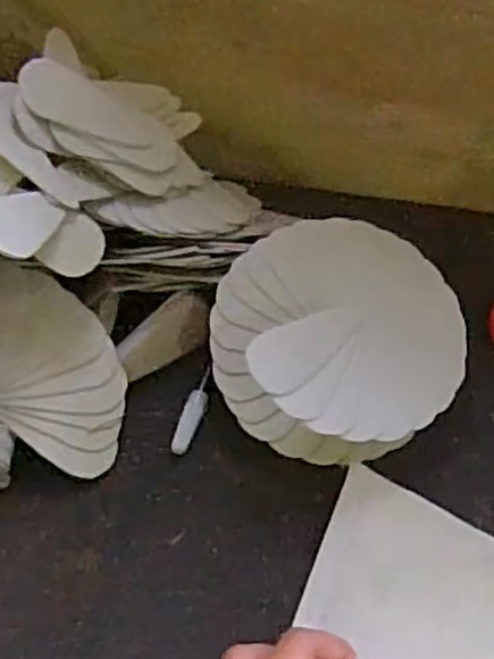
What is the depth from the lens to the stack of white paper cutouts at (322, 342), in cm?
43.3
